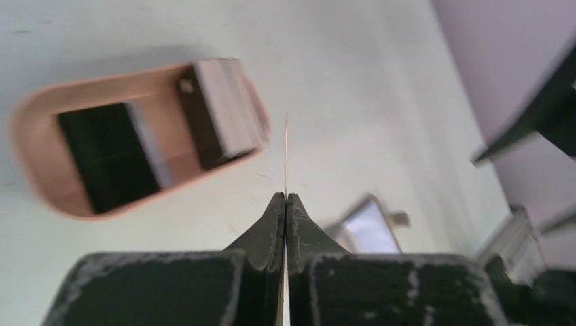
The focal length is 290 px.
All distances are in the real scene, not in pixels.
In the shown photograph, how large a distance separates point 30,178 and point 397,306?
0.866 ft

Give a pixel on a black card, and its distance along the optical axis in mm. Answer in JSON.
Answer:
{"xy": [109, 153], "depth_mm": 242}

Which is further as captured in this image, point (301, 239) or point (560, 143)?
point (560, 143)

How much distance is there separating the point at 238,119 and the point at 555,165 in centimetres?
72.7

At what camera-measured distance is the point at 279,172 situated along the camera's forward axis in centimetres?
33.6

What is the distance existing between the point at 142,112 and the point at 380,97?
0.355 metres

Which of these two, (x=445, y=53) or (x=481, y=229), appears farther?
(x=445, y=53)

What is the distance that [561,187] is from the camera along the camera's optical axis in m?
0.631

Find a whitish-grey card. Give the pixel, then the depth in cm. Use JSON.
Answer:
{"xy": [227, 112], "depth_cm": 25.0}

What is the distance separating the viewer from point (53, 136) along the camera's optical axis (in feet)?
0.735

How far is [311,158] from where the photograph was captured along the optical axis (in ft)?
1.203

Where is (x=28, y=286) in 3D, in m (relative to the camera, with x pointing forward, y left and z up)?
(0.202, 0.182, -0.086)

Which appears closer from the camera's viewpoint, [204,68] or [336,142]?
[204,68]

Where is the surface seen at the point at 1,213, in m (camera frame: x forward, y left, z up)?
(0.202, 0.201, -0.035)

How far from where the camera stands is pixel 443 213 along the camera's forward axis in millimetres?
505

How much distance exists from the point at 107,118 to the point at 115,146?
0.025 meters

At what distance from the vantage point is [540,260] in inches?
26.76

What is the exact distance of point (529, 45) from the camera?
1.967 ft

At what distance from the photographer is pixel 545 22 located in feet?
1.874
